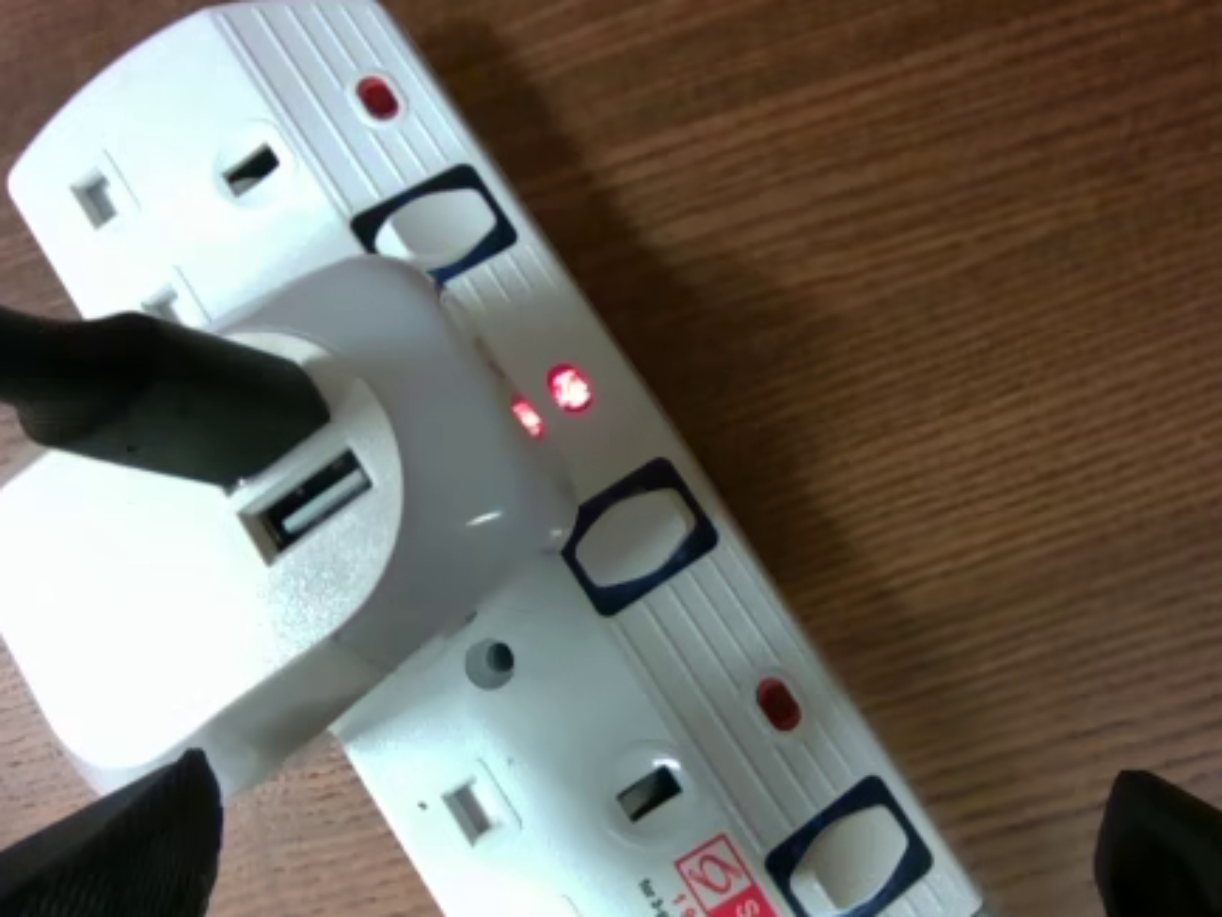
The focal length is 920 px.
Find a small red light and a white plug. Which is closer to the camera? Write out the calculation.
Small red light: at (376, 97), depth ≈ 14.1 cm
White plug: at (207, 610), depth ≈ 10.1 cm
Compare the depths: 10.1 < 14.1
Closer to the camera: white plug
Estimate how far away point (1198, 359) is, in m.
0.144
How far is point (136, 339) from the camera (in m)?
0.075
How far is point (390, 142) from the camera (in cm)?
13.9
